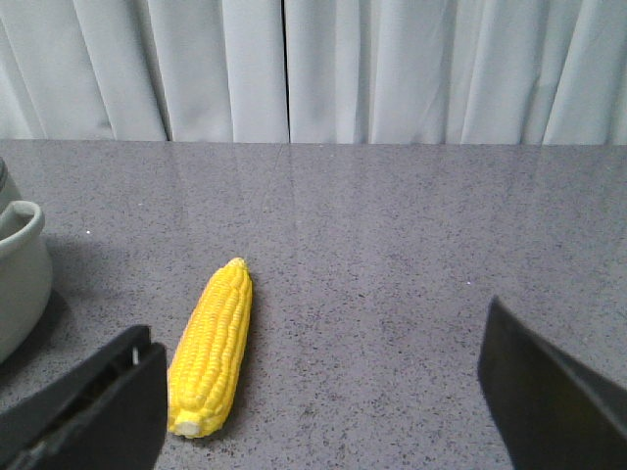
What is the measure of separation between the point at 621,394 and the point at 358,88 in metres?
0.68

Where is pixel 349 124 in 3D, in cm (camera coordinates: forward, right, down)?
(74.7, 6.0, -15.3)

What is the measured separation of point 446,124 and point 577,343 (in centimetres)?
41.4

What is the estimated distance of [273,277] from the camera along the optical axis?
0.48 m

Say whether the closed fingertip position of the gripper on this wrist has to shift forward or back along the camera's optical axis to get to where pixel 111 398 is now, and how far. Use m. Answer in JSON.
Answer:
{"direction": "back", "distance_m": 0.026}

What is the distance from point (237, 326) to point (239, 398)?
0.05 m

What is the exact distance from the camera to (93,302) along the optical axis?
0.46 metres

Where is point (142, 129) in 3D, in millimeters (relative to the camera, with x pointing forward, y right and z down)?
(772, -268, -150)

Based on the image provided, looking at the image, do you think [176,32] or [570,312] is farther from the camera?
[176,32]

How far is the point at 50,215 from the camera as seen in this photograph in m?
0.59

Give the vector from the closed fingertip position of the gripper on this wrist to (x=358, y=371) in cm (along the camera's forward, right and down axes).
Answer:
(26.9, 3.5, 8.6)

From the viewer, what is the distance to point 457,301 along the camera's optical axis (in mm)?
453

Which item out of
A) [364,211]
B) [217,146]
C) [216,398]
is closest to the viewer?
[216,398]

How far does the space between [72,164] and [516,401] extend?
0.73 m

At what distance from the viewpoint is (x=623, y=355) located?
1.296 feet

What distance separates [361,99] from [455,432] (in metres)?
0.51

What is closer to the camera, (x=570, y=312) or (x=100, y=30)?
(x=570, y=312)

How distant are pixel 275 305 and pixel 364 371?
10.8 centimetres

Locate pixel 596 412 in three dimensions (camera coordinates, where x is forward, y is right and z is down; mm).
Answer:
(73, 43, 28)

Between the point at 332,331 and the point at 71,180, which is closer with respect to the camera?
the point at 332,331

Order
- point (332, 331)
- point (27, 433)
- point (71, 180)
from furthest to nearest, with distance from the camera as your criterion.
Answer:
point (71, 180)
point (332, 331)
point (27, 433)

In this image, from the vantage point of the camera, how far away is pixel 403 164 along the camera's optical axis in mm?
690

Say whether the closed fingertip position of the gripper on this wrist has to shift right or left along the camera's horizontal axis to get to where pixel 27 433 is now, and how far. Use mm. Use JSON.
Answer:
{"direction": "left", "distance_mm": 45}

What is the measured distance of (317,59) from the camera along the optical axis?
69.2 centimetres

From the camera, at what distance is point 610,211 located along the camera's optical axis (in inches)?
22.82

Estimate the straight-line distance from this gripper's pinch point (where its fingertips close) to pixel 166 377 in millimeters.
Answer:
39

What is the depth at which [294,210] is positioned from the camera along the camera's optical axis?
1.948 ft
